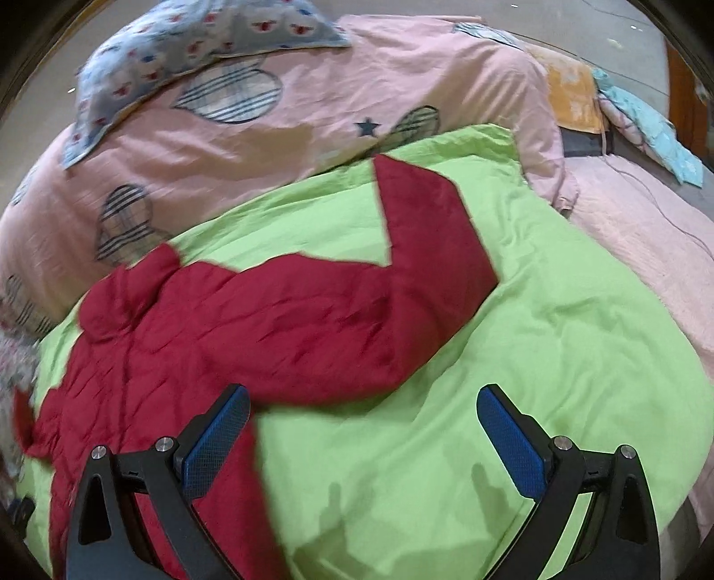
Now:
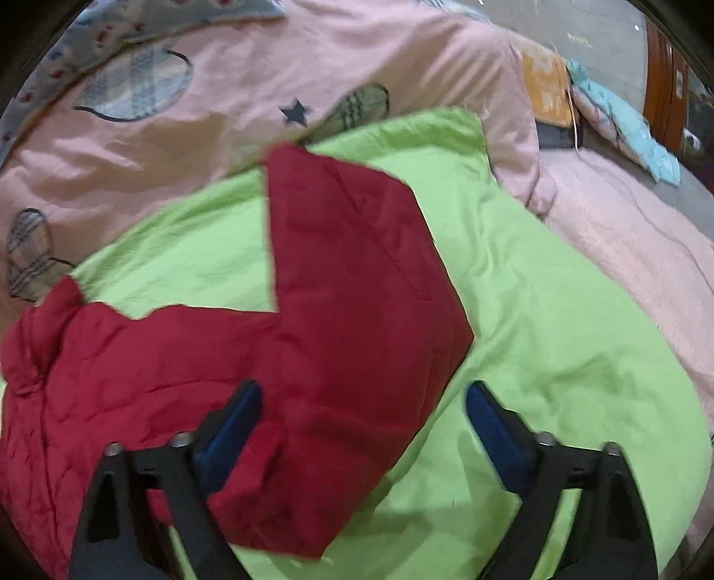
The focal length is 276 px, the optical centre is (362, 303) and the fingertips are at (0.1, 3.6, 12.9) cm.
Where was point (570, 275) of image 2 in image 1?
[574, 247]
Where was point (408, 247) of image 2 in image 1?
[455, 222]
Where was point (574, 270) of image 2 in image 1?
[578, 244]
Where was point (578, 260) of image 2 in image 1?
[583, 238]
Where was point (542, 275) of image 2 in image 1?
[552, 246]
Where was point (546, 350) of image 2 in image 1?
[550, 288]
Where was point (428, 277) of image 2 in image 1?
[468, 241]
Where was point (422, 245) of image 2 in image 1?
[465, 222]
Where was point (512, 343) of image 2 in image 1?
[526, 284]
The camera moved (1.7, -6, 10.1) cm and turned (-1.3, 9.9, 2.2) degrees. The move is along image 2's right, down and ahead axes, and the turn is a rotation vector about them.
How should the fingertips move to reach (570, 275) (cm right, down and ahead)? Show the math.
In image 1: (574, 247)
Lens distortion: too large to triangulate
Depth by eye ≈ 20.0 cm
Right of the camera ≈ 19.3 cm
Down from the camera ≈ -2.6 cm
Offset = (right, down, depth) - fingertips = (19.3, -2.6, 20.0) - (0.1, 3.6, 12.9) = (19.2, -6.2, 7.1) cm
If I closed now, would that point be between the fingertips? no
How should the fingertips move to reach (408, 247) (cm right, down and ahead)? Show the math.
In image 1: (455, 222)
Lens distortion: too large to triangulate
Depth by eye ≈ 14.8 cm
Right of the camera = (x - centre x) * depth / focal length = (408 - 362) * 14.8 / 276 = 2.5 cm
Down from the camera = (y - centre y) * depth / focal length = (247 - 303) * 14.8 / 276 = -3.0 cm
Offset = (right, down, depth) - fingertips = (2.5, -3.0, 14.8) - (0.1, 3.6, 12.9) = (2.4, -6.6, 1.9) cm
If I closed now, would that point be between the fingertips? no
